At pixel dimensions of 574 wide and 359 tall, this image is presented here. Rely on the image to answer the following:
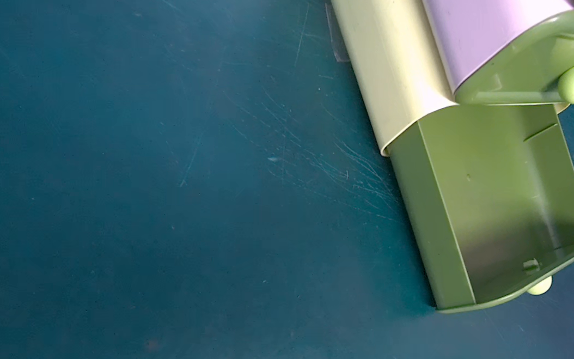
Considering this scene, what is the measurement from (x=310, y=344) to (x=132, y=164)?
13.3 centimetres

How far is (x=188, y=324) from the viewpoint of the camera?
0.196m

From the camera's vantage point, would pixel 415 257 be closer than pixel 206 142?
No

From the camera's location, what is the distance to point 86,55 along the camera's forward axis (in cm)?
23.0

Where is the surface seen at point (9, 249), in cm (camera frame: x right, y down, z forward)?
(-11.6, 3.1, 18.6)

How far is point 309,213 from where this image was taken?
0.243 m

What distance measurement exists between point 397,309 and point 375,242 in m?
0.048

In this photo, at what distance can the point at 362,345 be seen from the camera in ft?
0.728

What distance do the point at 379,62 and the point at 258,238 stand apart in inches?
5.41

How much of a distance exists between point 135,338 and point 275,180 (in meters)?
0.111

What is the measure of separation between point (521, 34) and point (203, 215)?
7.34 inches

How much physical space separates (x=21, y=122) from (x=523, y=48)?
9.52 inches

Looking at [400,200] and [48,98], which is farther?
[400,200]

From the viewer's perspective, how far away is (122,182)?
21.2 cm

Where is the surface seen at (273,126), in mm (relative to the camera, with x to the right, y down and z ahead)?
(-6, -30, 256)

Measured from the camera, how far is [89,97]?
22.3 centimetres

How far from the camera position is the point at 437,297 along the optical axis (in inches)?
9.45

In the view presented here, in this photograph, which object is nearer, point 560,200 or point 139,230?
point 139,230

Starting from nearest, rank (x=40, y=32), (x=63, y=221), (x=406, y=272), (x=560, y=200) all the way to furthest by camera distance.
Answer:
(x=63, y=221) → (x=40, y=32) → (x=406, y=272) → (x=560, y=200)

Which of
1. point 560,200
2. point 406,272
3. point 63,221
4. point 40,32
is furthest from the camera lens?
point 560,200

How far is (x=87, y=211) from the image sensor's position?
7.93 inches

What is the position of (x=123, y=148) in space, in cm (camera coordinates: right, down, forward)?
(-8.0, -1.2, 21.9)

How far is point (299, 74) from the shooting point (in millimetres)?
279
